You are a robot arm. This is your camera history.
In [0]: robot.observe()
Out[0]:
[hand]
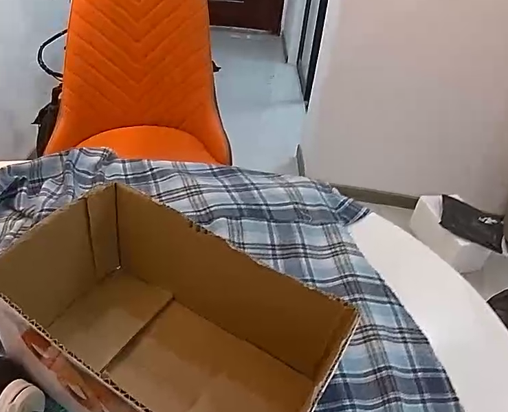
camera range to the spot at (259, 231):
0.417 m
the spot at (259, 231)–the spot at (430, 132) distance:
1.391 m
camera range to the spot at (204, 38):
1.064 m
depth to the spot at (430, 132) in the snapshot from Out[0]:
1.574 m
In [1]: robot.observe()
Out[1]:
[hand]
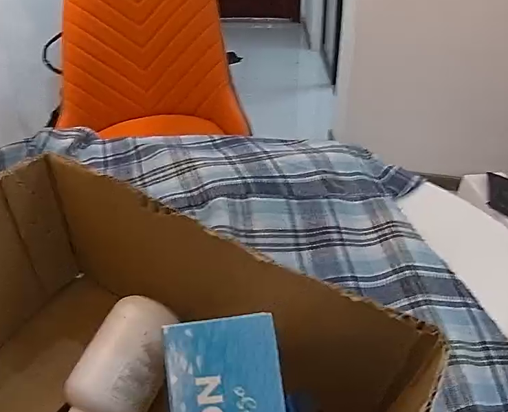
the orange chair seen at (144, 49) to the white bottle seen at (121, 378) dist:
0.956 m
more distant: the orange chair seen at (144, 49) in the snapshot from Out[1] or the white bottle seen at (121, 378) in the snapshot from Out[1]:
the orange chair
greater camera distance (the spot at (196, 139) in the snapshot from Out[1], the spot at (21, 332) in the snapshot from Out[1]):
the spot at (196, 139) in the snapshot from Out[1]
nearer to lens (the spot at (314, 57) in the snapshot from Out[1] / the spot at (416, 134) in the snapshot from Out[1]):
the spot at (416, 134) in the snapshot from Out[1]
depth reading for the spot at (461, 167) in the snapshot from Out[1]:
1.545 m
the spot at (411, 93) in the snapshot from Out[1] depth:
1.398 m
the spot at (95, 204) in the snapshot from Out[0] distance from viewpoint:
0.303 m
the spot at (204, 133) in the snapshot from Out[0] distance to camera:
1.103 m
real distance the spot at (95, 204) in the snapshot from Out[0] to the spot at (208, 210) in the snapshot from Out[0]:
0.145 m
